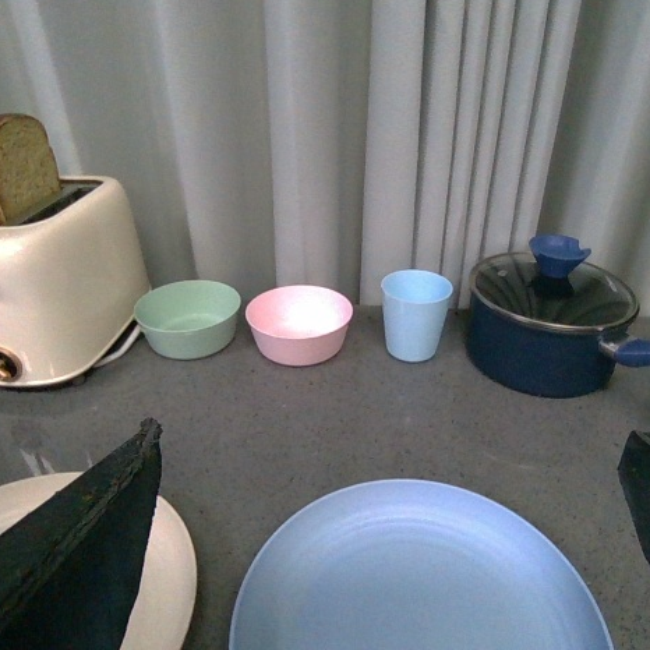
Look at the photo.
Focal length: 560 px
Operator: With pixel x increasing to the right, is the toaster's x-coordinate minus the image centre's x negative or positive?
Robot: negative
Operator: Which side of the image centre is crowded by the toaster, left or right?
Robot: left
